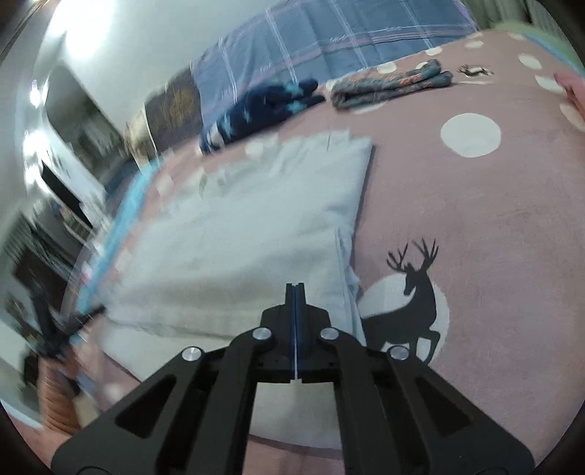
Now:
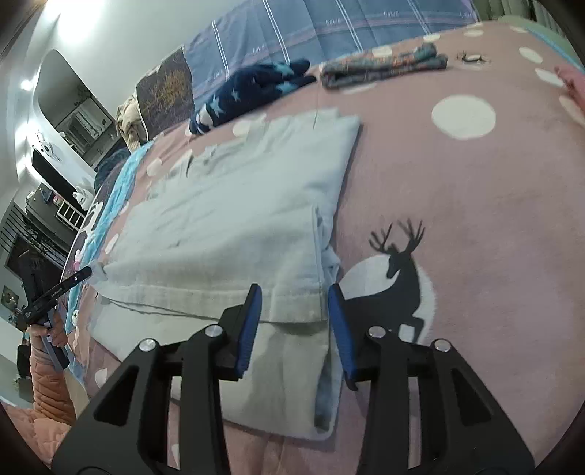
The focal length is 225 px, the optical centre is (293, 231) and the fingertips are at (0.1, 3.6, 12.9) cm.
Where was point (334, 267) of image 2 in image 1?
[354, 286]
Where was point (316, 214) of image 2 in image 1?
[338, 235]
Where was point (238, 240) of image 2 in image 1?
[261, 260]
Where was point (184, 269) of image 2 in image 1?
[204, 289]
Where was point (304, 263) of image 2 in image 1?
[329, 282]
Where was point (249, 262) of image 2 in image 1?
[273, 282]
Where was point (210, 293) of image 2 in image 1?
[233, 314]
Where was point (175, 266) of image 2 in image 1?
[194, 287]
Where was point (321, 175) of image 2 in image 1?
[338, 197]
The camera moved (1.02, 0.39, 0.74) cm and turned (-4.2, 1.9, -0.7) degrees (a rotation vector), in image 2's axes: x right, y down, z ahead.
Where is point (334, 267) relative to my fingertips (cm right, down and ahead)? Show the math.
In image 1: (354, 286)
Lens distortion: too large to triangulate
Estimated depth ≈ 14.4 cm
Right of the camera = (x - centre x) × depth / focal length = (334 - 293) × 14.4 / 225 = 2.6 cm
Down from the camera = (y - centre y) × depth / focal length = (267 - 231) × 14.4 / 225 = 2.3 cm
Offset = (right, down, depth) - fingertips = (2.6, 2.3, 14.4) - (0.1, 3.6, 12.9) = (2.5, -1.3, 1.5) cm
Between the fingers? no
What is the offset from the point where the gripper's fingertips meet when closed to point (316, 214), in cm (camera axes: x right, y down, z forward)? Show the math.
In image 1: (338, 235)
Lens distortion: small
Corrected for the turn = (338, 235) rotated by (4.2, -1.9, 0.7) degrees = (330, 219)
Parallax in x = 330 - 316 = 14 px
Pixels from centre = 330 - 293 = 37 px
Depth = (focal length × move right - pixels from centre × move ahead) / parallax = (225 × 1.02 - 37 × 0.74) / 14 = (229.5 - 27.38) / 14 = 202.12 / 14 = 14.4 cm
Right of the camera = (x - centre x) × depth / focal length = (316 - 293) × 14.4 / 225 = 1.5 cm
Down from the camera = (y - centre y) × depth / focal length = (214 - 231) × 14.4 / 225 = -1.1 cm
Offset = (right, down, depth) - fingertips = (1.5, -1.1, 14.4) - (0.1, 3.6, 12.9) = (1.4, -4.7, 1.5) cm
Between the fingers? no
